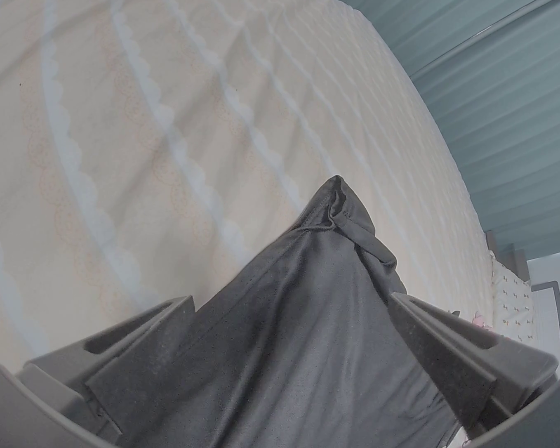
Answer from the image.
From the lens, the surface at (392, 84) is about 21.6 inches away.
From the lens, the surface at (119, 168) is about 4.9 inches away.
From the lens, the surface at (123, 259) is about 4.7 inches away.
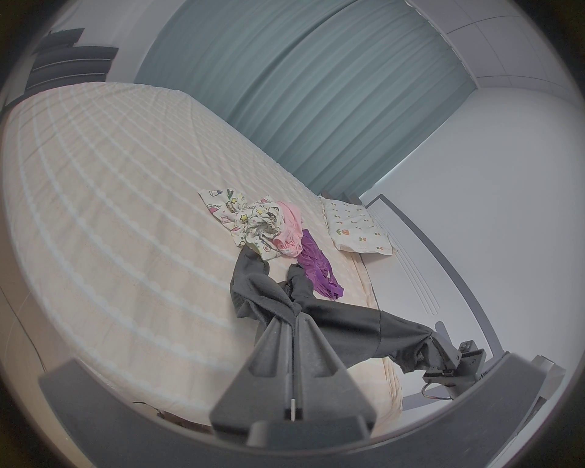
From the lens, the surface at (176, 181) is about 15.4 inches away.
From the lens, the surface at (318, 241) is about 31.2 inches away.
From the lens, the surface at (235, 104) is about 49.1 inches away.
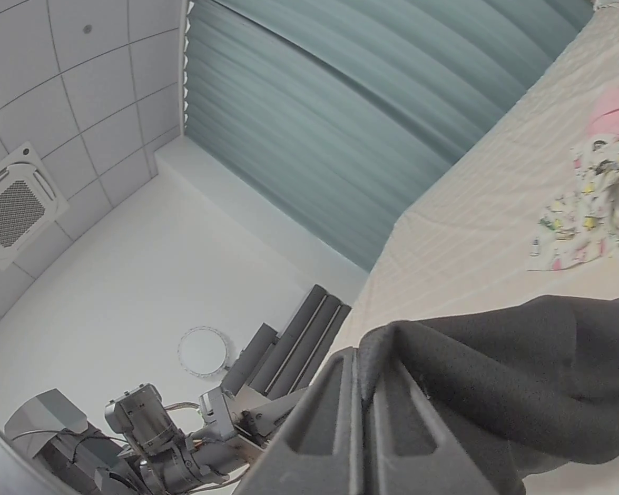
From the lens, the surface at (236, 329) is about 111.2 inches away.
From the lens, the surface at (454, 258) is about 28.7 inches away.
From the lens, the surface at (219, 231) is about 124.8 inches away.
